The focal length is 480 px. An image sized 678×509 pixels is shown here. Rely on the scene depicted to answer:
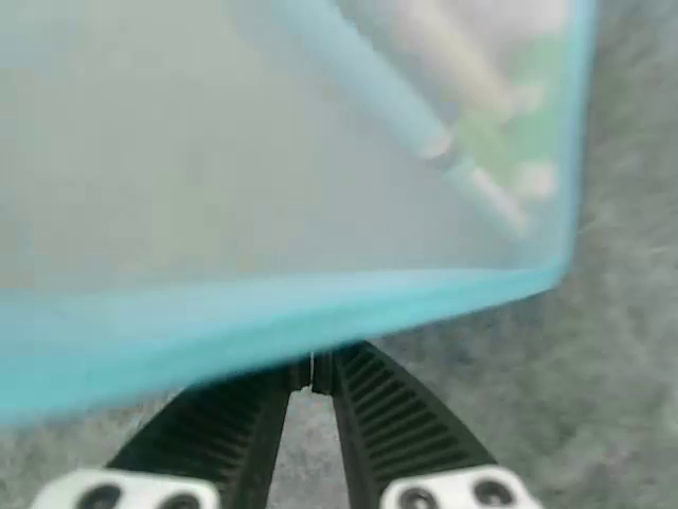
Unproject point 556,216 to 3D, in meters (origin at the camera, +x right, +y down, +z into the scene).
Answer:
(0.084, -0.012, 0.181)

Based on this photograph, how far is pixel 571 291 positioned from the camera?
0.20 m

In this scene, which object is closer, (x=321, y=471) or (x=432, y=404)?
(x=432, y=404)

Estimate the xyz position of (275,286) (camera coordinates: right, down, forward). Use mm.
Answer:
(-20, 12, 162)

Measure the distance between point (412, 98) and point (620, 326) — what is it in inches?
5.06

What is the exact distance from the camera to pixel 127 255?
16.0cm

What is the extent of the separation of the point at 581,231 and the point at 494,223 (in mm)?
52

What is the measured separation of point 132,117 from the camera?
183 mm

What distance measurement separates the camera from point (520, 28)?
19.2 centimetres

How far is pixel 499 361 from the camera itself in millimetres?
198

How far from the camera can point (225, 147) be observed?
0.18 meters

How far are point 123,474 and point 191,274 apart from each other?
0.10 metres

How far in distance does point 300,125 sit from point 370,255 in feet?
0.20

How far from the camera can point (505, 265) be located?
17.9 centimetres

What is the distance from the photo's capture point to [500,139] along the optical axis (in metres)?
0.17

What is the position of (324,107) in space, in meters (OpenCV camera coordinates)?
(-0.004, -0.057, 0.191)

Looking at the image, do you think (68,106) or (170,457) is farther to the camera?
(68,106)

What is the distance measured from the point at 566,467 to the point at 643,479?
0.04 metres

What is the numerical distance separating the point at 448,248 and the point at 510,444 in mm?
88

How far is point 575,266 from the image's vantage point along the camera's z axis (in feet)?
0.66

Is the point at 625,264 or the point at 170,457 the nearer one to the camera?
the point at 170,457
